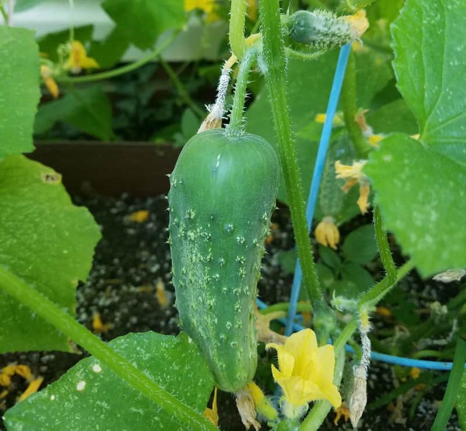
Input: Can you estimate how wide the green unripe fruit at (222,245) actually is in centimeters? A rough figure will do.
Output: 4
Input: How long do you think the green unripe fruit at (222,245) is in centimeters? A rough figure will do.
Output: 11
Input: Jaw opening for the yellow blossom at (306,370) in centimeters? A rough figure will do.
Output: 3
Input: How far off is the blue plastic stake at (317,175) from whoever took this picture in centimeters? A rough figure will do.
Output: 41
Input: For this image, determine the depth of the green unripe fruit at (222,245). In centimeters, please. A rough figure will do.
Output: 35
